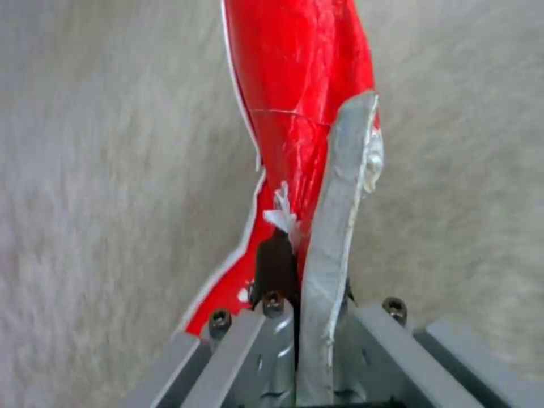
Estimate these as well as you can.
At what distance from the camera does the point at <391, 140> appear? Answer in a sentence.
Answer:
The estimated depth of the point at <391, 140> from the camera is 0.168 m.
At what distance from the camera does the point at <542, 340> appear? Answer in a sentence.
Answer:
The point at <542, 340> sits 0.143 m from the camera.
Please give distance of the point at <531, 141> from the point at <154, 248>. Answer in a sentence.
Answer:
The vector from the point at <531, 141> to the point at <154, 248> has a length of 0.227 m.
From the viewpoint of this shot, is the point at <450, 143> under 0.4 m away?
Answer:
Yes.
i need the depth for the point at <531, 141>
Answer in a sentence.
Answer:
The z-distance from the camera to the point at <531, 141> is 0.163 m.
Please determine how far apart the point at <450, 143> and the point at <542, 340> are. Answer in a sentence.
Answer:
distance from the point at <450, 143> to the point at <542, 340> is roughly 0.089 m
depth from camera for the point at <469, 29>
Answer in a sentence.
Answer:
The estimated depth of the point at <469, 29> from the camera is 0.179 m.
